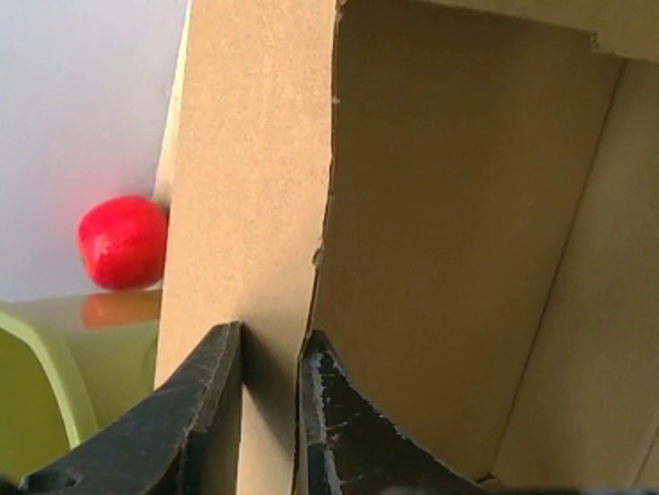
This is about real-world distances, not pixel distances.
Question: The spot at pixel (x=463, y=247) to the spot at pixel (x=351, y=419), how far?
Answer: approximately 162 mm

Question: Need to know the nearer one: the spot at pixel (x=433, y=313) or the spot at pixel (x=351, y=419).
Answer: the spot at pixel (x=351, y=419)

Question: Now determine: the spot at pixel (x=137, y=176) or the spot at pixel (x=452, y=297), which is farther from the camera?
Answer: the spot at pixel (x=137, y=176)

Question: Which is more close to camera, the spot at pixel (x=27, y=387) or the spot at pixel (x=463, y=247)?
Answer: the spot at pixel (x=463, y=247)

